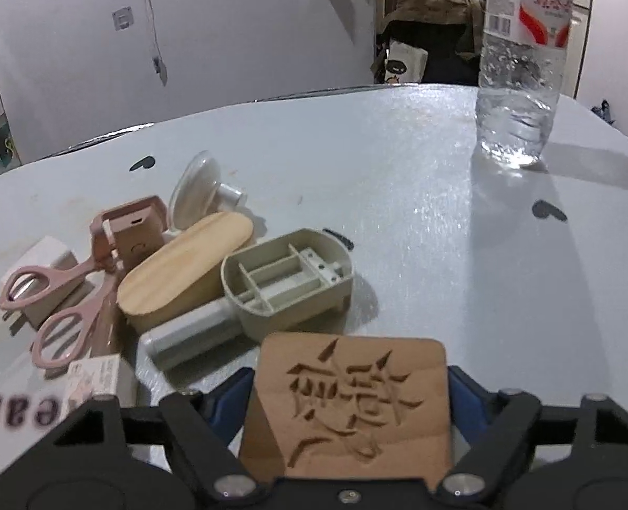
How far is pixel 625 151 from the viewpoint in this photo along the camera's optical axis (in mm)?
305

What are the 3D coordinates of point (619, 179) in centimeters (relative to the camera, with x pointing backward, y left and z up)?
(-26.7, -27.1, 7.3)

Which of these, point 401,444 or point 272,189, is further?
point 272,189

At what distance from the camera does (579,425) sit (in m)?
0.063

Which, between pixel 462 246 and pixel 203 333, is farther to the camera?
pixel 462 246

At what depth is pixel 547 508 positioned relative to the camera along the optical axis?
41mm

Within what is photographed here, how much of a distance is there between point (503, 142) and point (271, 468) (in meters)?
0.290

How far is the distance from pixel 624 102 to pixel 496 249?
1.534 metres

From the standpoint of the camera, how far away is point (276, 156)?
319 millimetres

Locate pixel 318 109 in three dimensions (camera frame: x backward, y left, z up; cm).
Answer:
(-38.8, -0.3, 15.2)

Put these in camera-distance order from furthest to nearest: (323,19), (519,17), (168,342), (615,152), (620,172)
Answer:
(323,19) > (615,152) > (620,172) > (519,17) > (168,342)

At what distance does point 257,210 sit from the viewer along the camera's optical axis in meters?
0.263

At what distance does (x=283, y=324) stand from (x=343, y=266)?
0.042m

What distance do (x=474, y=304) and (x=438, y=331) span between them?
0.089 ft

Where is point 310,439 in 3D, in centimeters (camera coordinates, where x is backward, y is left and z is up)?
(-10.5, 0.2, -5.4)

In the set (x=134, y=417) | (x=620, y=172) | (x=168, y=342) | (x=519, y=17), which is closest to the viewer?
(x=134, y=417)

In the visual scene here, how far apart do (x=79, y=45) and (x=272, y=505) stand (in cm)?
116.8

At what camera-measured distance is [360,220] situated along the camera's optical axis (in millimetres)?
245

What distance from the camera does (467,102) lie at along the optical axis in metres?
0.392

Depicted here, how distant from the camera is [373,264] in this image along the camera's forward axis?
214mm

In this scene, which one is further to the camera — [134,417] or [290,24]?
[290,24]

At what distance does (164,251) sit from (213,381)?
77 mm

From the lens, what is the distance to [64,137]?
0.962 meters
